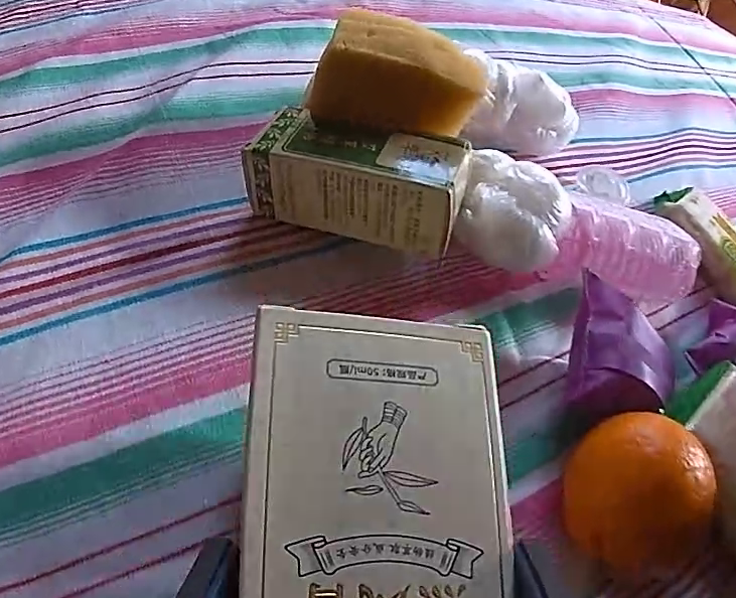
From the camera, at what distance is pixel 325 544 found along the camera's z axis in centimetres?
10.3

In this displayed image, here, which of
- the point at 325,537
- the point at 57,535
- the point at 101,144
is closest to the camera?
the point at 325,537

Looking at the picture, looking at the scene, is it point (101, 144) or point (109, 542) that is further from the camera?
point (101, 144)

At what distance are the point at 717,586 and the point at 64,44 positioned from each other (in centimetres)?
35.4

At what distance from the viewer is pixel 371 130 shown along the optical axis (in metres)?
0.207

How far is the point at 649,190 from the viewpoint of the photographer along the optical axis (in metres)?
0.309

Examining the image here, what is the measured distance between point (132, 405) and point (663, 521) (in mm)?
155

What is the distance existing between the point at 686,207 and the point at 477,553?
0.244 m

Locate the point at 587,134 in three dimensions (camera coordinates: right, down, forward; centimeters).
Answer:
(12.1, -9.4, 32.2)

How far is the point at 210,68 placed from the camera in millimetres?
259

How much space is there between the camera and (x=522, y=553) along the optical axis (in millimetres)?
103

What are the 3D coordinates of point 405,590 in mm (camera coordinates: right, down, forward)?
(7, 51, 99)

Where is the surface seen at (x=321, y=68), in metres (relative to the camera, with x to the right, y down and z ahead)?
(-0.016, -0.080, 0.204)

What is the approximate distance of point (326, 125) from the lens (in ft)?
0.686

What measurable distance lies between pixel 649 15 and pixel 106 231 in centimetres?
52.6

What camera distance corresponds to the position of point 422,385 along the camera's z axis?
124 mm

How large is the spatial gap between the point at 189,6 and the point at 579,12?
0.303m

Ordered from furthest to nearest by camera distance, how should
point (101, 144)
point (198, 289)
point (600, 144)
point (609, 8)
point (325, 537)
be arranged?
1. point (609, 8)
2. point (600, 144)
3. point (101, 144)
4. point (198, 289)
5. point (325, 537)

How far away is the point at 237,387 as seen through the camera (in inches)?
7.09

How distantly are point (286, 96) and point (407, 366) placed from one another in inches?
7.12

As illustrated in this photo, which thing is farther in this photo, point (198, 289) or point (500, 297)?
point (500, 297)

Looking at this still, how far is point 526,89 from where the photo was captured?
0.869ft

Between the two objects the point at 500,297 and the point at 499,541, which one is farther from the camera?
the point at 500,297
